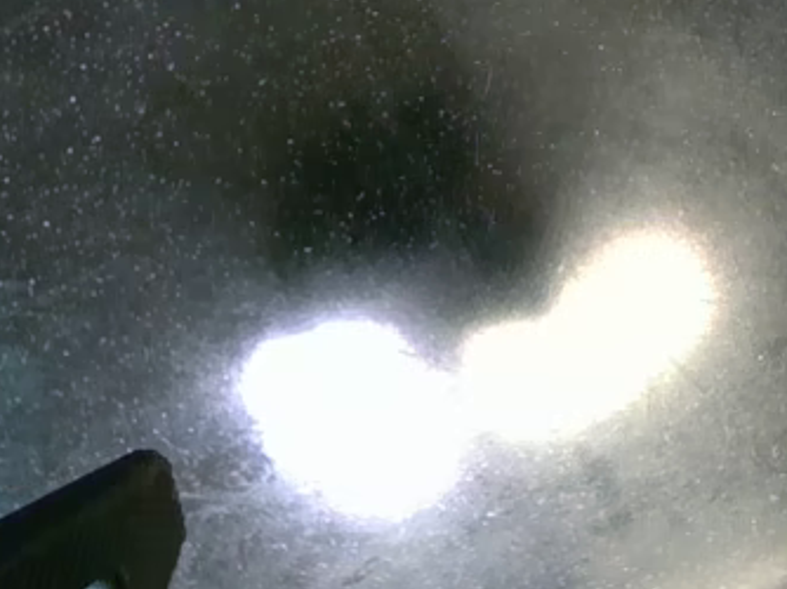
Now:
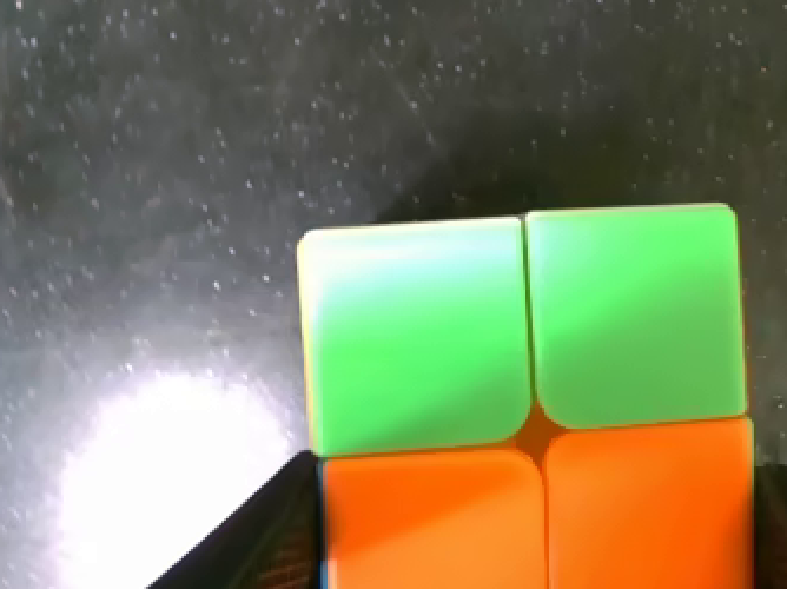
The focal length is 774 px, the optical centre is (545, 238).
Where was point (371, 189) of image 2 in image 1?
out of view
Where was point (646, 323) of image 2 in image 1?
out of view
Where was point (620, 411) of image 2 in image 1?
out of view
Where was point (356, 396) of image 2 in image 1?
out of view
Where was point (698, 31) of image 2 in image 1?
out of view
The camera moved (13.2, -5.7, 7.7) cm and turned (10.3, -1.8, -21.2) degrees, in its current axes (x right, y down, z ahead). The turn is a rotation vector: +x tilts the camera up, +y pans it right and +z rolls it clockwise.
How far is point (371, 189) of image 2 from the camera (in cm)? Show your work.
Match in image 1: out of view, so can't triangulate
Estimated depth ≈ 13.6 cm
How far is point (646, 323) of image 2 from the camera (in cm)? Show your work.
Match in image 1: out of view, so can't triangulate
Estimated depth ≈ 8.9 cm
